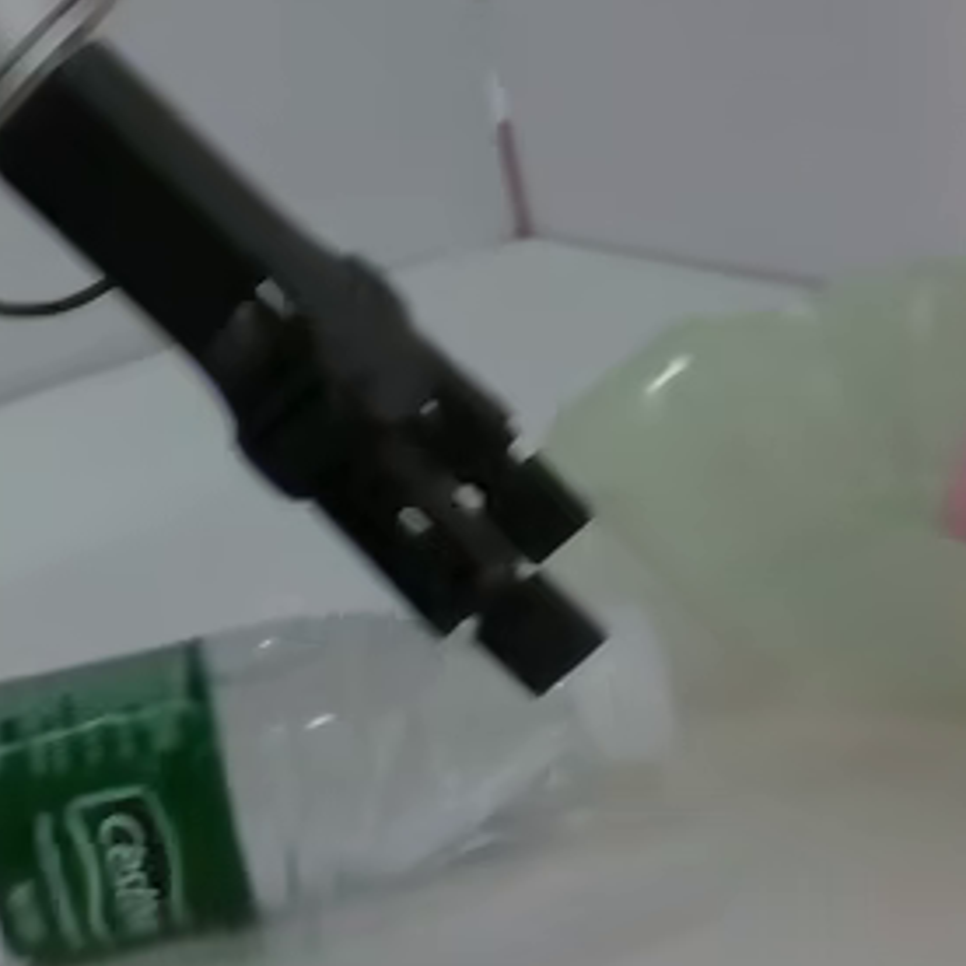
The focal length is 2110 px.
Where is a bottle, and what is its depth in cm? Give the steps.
Pixel: (222, 782)
Opposite edges: (225, 634), (286, 914)
Size in the image = sqrt((286 - 225)^2 + (914 - 634)^2) = 287 px
Real size ≈ 6.0 cm
Distance = focal length * real size / size in the image = 2110 * 6.0 / 287 = 44.1 cm
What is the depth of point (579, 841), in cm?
45.9
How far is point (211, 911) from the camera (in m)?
0.439
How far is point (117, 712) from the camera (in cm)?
44.0
